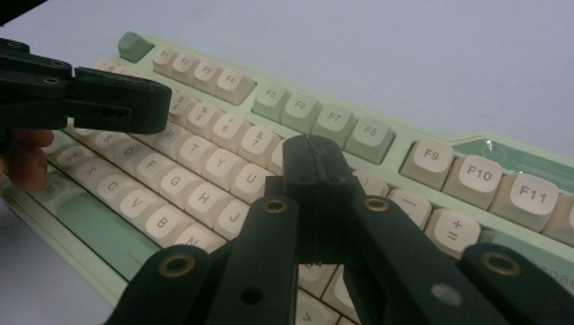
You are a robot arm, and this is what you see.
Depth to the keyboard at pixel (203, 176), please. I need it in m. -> 0.15m
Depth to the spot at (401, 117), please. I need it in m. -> 0.19m
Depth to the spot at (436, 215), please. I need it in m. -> 0.12m
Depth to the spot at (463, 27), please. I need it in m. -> 0.23m
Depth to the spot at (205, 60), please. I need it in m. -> 0.18m
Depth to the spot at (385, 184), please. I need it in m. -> 0.12m
